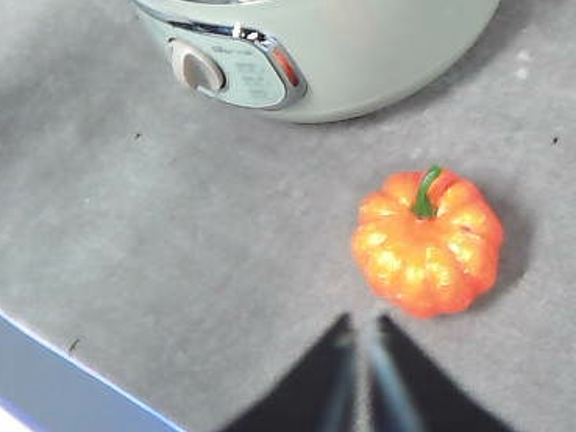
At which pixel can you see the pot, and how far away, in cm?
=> (x=352, y=24), 37.6 cm
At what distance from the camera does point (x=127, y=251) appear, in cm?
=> Point (x=127, y=251) sits about 49.3 cm away.
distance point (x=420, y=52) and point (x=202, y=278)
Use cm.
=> I get 19.8 cm.
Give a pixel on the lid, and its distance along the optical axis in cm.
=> I can't tell, because I don't see any lid.
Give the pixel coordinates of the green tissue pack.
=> I'd need a view that shows the green tissue pack, and this one doesn't.
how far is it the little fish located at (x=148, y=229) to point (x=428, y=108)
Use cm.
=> I can't see the little fish here.
